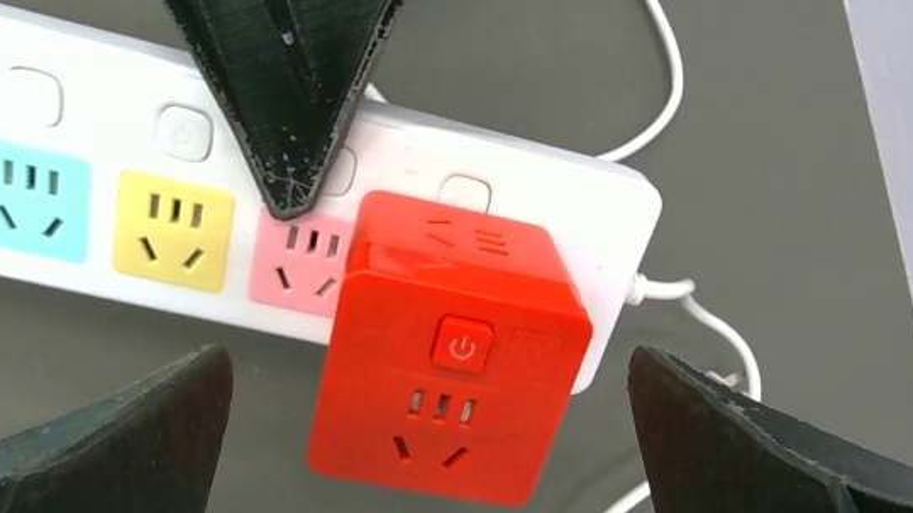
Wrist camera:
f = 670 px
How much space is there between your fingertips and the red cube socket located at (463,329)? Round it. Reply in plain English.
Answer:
The separation between the fingertips and the red cube socket located at (463,329) measures 0.01 m.
